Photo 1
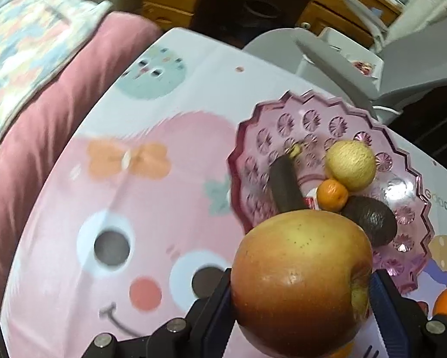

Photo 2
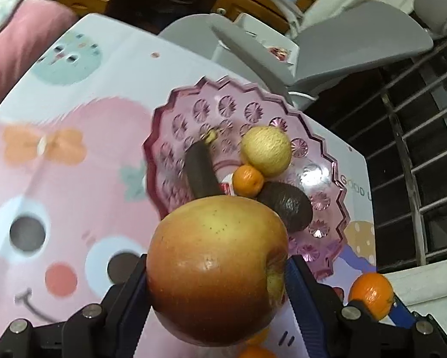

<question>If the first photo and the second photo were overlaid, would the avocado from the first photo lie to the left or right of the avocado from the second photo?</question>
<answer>Right</answer>
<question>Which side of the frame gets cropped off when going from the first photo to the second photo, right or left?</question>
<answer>Left</answer>
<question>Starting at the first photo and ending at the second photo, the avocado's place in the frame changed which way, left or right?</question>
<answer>Left</answer>
